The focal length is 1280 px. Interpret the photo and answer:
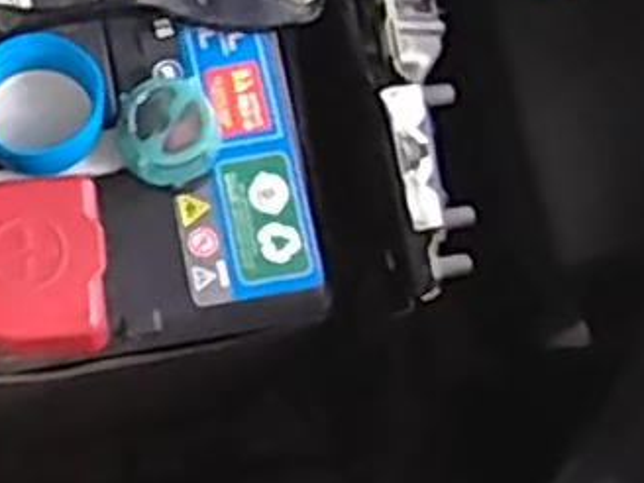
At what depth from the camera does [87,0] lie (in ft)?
1.36

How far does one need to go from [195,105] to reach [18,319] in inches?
3.67

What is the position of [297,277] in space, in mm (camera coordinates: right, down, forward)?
(-8, 11, 396)

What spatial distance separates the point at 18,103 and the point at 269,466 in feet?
0.75

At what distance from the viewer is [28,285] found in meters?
0.35

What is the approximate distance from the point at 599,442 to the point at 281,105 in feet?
0.49

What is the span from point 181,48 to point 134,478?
214mm

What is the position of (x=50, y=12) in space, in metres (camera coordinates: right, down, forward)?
(-0.089, -0.075, 0.411)

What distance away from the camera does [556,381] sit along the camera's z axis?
581mm

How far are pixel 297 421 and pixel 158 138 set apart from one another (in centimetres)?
21.1

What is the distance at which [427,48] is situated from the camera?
0.47 m

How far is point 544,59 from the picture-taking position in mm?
494

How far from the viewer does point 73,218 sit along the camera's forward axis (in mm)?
355

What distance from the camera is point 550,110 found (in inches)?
19.27

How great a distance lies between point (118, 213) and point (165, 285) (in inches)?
1.08

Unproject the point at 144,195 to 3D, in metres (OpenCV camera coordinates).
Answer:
(-0.056, -0.014, 0.397)

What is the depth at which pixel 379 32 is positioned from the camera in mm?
458

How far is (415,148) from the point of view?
1.407ft
